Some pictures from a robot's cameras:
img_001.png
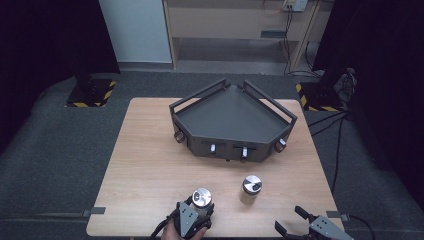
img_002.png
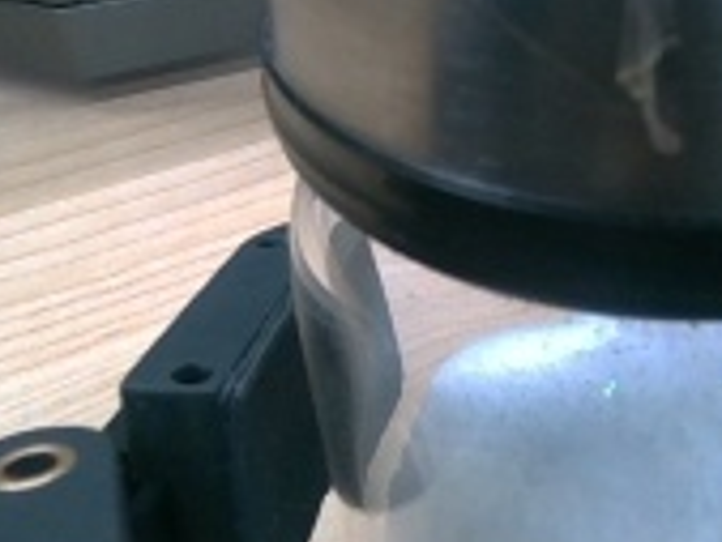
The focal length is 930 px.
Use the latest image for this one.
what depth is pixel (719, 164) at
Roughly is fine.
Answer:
0.05 metres
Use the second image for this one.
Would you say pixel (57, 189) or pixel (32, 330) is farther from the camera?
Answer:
pixel (57, 189)
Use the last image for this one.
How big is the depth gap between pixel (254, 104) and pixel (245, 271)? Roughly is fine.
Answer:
0.14 metres
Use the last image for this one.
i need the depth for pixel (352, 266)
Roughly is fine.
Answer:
0.06 metres
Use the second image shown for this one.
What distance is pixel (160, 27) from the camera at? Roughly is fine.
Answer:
0.23 metres
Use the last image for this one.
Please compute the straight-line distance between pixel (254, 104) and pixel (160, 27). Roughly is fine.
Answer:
0.03 metres
